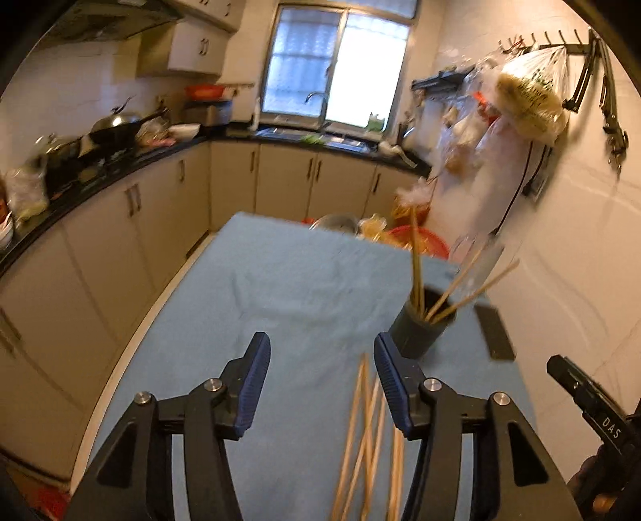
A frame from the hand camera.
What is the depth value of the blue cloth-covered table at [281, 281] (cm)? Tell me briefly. Around 45.5 cm.
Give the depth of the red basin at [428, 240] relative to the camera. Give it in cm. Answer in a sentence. The camera is 99.3 cm from the red basin at [428, 240].
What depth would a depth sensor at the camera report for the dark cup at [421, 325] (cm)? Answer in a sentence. It's roughly 31.5 cm from the lens.
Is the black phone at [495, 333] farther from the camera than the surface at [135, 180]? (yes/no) No.
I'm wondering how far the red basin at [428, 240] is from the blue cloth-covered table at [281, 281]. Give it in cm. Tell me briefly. Straight line: 78.4 cm.
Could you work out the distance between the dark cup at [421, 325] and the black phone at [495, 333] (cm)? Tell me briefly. Around 28.7 cm.
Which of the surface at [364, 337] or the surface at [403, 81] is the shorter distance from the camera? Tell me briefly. the surface at [364, 337]
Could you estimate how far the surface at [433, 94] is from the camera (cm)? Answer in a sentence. I'd estimate 119.7 cm.
